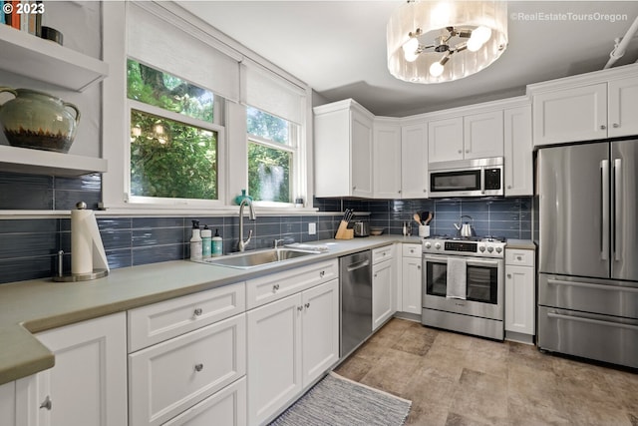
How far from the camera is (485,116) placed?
10.3 feet

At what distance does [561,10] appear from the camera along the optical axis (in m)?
1.94

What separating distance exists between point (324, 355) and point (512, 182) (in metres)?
2.51

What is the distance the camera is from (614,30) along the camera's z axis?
84.6 inches

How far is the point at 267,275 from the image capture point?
165cm

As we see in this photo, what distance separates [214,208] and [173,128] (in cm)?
60

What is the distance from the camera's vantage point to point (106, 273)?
4.64 feet

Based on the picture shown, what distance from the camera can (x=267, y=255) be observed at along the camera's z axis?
237 cm

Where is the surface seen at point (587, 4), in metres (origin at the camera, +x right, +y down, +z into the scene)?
(1.70, -1.32, 1.89)

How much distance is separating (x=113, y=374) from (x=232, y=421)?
0.69m

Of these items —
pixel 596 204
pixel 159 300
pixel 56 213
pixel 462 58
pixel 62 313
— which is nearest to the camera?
pixel 62 313

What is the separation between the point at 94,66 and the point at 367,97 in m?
2.76

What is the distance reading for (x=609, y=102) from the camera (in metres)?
2.39

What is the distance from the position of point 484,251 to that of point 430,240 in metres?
0.51

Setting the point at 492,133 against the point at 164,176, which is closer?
the point at 164,176

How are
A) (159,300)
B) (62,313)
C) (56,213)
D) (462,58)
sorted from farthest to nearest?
(462,58)
(56,213)
(159,300)
(62,313)

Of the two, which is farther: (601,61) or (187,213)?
(601,61)

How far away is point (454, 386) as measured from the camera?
6.86ft

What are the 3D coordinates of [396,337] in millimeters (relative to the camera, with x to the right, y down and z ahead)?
(752, 1213, 2895)

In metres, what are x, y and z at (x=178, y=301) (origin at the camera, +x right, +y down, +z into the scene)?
(-0.58, 0.37, 1.22)

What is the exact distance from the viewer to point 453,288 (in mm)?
2947

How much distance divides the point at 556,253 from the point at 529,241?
0.59m

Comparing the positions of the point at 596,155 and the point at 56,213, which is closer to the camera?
the point at 56,213
